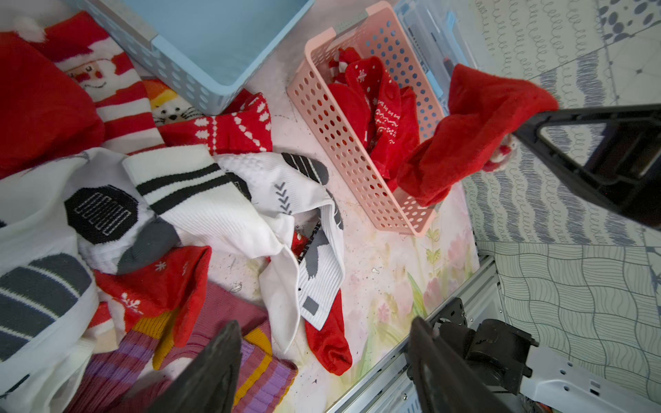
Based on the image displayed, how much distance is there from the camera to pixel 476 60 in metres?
0.418

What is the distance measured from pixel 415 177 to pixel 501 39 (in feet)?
1.903

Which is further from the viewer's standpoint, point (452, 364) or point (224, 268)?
point (224, 268)

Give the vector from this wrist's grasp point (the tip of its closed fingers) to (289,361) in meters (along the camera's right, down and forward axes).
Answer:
(-0.048, 0.148, 0.211)

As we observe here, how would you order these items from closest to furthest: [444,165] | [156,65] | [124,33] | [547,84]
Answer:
[444,165] → [124,33] → [156,65] → [547,84]

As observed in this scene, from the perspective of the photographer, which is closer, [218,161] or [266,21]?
[218,161]

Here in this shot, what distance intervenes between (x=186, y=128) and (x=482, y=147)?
0.274m

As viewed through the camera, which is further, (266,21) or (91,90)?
(266,21)

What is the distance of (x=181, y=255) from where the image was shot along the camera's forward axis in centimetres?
23.1

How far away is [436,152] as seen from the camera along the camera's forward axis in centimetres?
18.6

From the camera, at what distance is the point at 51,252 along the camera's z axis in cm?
14.9

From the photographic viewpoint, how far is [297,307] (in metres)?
0.243

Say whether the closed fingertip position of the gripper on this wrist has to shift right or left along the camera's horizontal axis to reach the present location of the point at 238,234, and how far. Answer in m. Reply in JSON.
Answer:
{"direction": "left", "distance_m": 0.081}

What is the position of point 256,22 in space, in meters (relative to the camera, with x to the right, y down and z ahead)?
(-0.095, -0.232, 0.321)

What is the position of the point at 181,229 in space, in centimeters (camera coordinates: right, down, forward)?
(-13.1, 2.4, 21.0)

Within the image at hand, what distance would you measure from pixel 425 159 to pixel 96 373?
332 mm

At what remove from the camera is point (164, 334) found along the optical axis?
0.753 feet

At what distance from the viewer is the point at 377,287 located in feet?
1.323

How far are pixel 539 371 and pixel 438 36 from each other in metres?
0.487

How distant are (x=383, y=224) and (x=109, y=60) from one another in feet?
1.266

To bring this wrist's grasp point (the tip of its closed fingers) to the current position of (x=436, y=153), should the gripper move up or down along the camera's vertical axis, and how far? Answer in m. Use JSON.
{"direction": "up", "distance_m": 0.086}

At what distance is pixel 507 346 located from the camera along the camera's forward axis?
346 mm

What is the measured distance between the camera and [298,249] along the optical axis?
0.312 m

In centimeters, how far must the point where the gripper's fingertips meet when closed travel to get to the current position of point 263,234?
14.0

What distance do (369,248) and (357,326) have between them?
4.61 inches

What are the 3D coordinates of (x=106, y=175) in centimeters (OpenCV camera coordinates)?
(-18.4, -2.0, 19.5)

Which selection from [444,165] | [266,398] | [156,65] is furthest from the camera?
[266,398]
